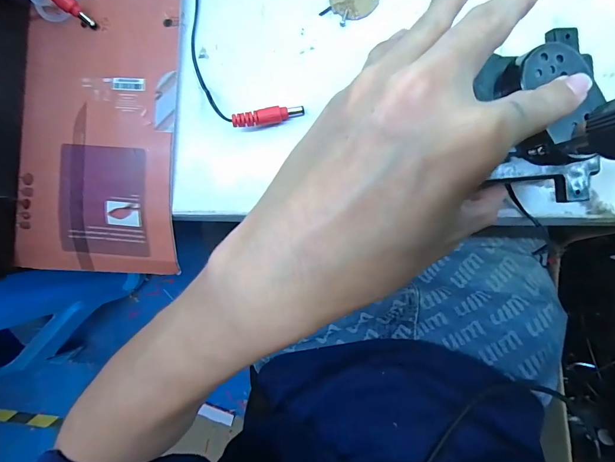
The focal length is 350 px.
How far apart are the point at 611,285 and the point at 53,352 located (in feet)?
4.418

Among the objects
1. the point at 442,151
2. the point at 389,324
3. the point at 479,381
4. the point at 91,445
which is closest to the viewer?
the point at 442,151

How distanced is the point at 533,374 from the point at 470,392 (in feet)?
0.246

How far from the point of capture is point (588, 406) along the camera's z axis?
61.9 cm

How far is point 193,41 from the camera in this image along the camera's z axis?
0.222 meters

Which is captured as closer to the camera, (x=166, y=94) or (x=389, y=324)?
(x=166, y=94)

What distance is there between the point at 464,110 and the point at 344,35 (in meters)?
0.144

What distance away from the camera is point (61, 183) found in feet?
0.797

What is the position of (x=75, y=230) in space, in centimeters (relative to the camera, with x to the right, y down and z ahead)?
(-16.3, -0.2, 25.0)

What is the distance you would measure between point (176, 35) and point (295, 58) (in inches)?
3.17

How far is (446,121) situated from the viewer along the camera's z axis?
9.8 centimetres

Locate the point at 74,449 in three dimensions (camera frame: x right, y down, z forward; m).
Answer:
(-0.136, 0.127, 0.217)

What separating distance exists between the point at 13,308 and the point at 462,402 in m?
0.895

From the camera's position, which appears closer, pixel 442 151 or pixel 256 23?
pixel 442 151

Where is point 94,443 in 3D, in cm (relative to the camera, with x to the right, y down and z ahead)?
(-12.1, 12.0, 21.1)

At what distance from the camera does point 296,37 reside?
0.698 feet

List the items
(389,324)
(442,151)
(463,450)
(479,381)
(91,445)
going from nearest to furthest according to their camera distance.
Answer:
(442,151), (91,445), (463,450), (479,381), (389,324)

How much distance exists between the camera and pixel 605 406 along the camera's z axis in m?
0.597

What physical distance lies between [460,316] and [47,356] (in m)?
1.132

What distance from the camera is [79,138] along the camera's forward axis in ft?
0.787

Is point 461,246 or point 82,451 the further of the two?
point 461,246

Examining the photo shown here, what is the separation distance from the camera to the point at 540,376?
37.0cm

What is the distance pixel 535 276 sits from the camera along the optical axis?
15.39 inches
